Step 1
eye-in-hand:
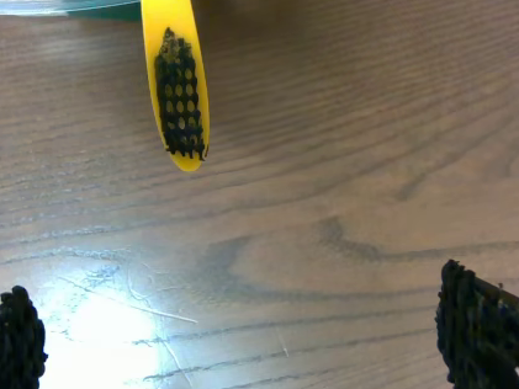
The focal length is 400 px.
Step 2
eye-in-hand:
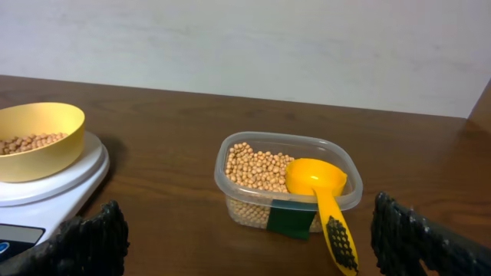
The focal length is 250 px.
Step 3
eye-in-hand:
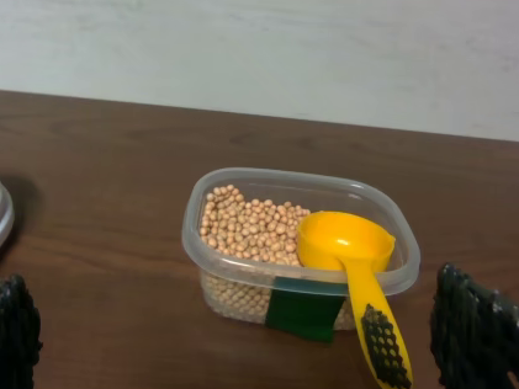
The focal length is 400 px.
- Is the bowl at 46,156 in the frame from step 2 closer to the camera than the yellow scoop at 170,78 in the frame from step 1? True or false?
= false
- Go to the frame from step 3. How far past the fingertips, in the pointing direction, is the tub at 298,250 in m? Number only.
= 0.165
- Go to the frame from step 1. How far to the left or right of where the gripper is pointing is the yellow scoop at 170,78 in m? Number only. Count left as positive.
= 0.022
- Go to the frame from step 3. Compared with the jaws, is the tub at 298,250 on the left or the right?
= right
